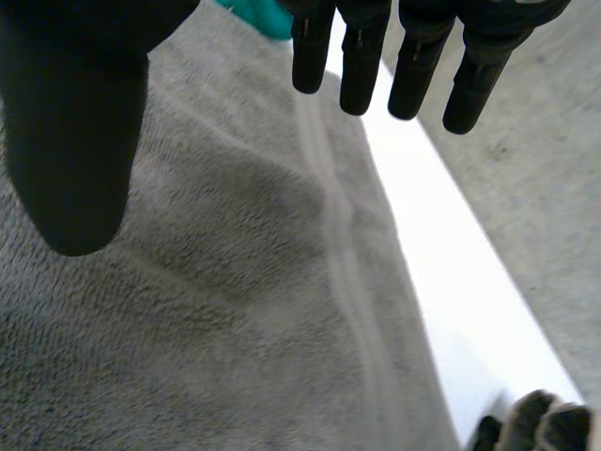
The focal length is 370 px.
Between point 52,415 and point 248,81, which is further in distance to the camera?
point 248,81

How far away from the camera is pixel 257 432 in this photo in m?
0.17

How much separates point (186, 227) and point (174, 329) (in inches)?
1.95

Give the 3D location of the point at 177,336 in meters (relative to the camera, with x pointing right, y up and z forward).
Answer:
(-0.051, -0.049, 0.159)

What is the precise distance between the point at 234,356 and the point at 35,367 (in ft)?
0.26

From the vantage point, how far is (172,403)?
0.483 ft

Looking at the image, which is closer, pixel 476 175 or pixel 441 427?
pixel 441 427

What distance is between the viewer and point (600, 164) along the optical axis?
0.43 meters

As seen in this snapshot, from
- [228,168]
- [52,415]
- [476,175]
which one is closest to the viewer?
[52,415]

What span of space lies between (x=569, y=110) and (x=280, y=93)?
0.38m

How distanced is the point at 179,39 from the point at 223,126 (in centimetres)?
6.8

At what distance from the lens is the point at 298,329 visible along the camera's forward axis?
0.20m

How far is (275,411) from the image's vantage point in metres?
0.18

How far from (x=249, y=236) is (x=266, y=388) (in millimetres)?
79

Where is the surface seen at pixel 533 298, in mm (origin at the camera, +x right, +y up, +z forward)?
(322, -103, 499)

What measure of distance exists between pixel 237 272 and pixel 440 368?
0.21 m

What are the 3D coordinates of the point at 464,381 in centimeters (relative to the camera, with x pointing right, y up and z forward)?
(14.4, -13.8, 31.7)

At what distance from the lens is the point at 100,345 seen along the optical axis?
13.9 cm

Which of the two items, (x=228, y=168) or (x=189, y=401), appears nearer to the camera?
(x=189, y=401)

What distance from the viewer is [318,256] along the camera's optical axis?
9.46 inches

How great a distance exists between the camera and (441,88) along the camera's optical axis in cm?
54.6

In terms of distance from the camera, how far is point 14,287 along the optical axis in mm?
130

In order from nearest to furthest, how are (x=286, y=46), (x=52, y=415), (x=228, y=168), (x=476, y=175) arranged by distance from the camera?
(x=52, y=415) → (x=228, y=168) → (x=286, y=46) → (x=476, y=175)
